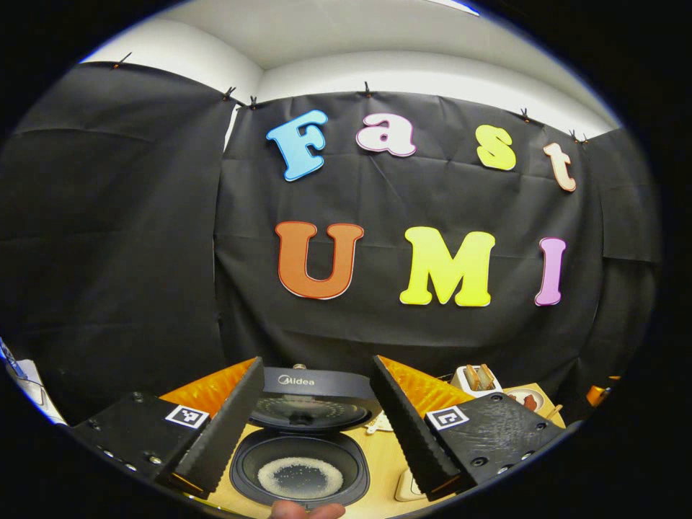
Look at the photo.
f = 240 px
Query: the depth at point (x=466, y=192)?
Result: around 685 mm
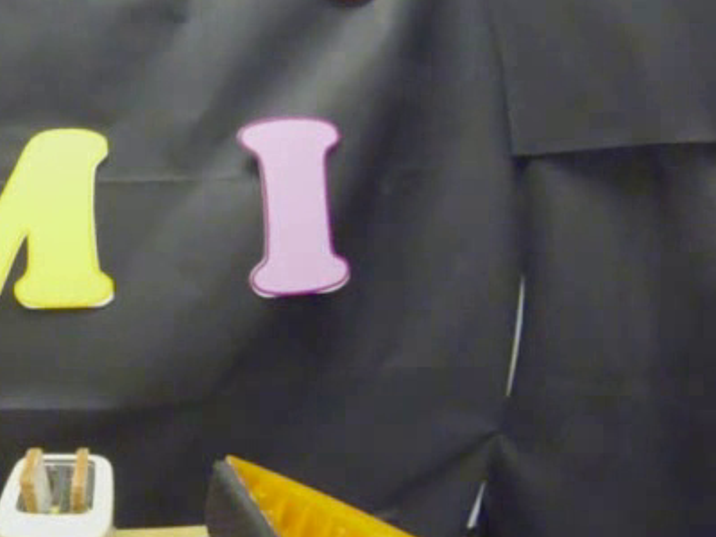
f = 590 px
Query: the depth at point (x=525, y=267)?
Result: around 1123 mm
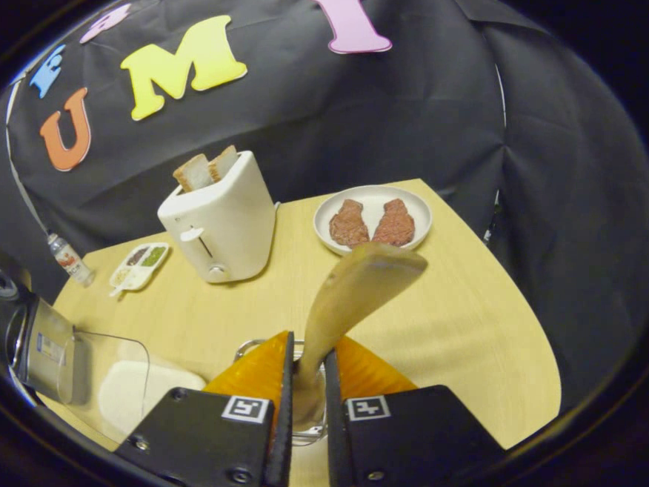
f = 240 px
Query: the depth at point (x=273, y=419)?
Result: around 63 mm
